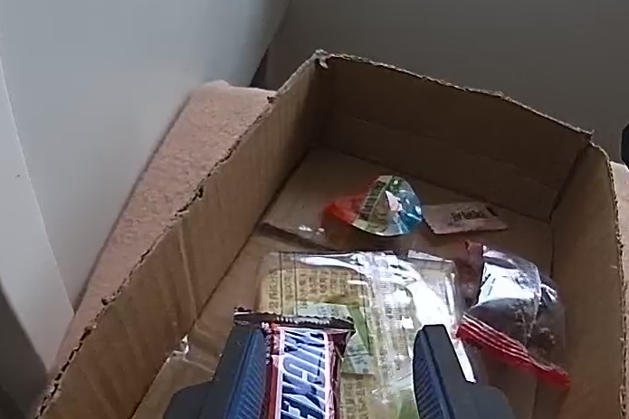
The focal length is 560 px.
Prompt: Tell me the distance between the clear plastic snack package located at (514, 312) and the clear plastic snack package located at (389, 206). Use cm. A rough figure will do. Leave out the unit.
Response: 8

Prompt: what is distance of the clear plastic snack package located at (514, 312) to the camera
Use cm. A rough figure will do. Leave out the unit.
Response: 21

